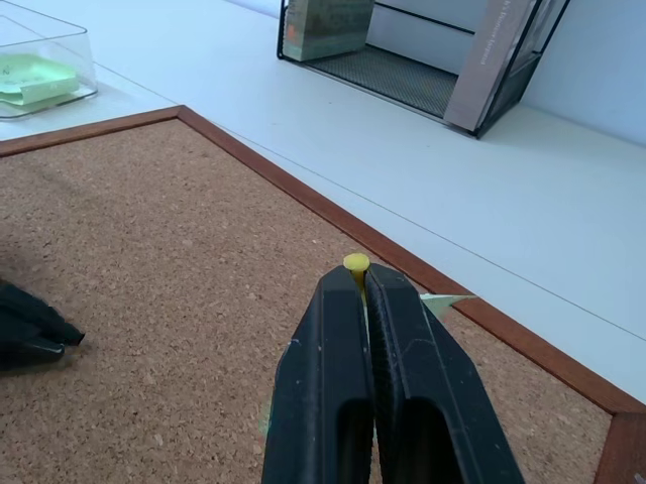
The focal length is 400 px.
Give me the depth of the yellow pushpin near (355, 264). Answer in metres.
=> Approximately 0.09 metres.
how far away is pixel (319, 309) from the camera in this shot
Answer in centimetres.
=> Approximately 7 centimetres.
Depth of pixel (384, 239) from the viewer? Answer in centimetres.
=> Approximately 25 centimetres.
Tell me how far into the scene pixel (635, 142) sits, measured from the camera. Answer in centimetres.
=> Approximately 51 centimetres.
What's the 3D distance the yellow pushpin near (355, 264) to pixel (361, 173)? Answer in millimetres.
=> Approximately 255 millimetres.
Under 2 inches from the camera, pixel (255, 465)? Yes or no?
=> No.
